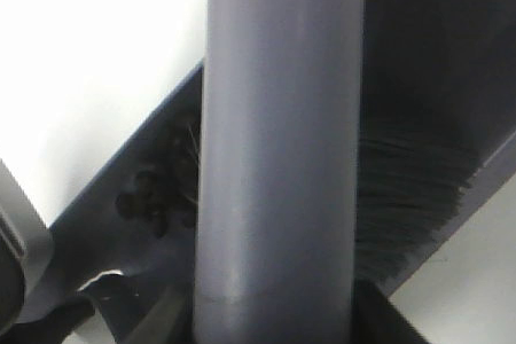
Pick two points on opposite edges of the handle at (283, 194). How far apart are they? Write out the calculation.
Real size ≈ 2.8 cm
Endpoints: (198, 191), (356, 198)
Size in pixels = √((356 − 198)² + (198 − 191)²) = 158 px
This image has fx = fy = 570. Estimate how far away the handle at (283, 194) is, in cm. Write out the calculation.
Depth = focal length × real size ÷ size in pixels = 570 × 2.8 ÷ 158 = 10.1 cm
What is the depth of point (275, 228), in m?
0.095
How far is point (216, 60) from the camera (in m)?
0.101
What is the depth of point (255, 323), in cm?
9.5
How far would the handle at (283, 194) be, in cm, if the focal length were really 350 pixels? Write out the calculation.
Depth = focal length × real size ÷ size in pixels = 350 × 2.8 ÷ 158 = 6.2 cm
